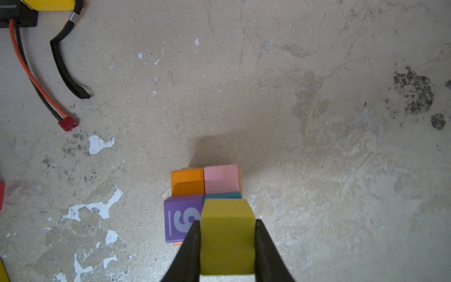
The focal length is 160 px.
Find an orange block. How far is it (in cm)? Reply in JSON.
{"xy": [187, 181], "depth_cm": 13.7}
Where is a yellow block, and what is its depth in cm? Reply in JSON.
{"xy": [227, 244], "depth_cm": 8.8}
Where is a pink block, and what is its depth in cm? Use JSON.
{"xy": [220, 179], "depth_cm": 13.6}
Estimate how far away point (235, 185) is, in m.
0.136
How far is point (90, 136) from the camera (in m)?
0.184
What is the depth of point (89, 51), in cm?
19.5
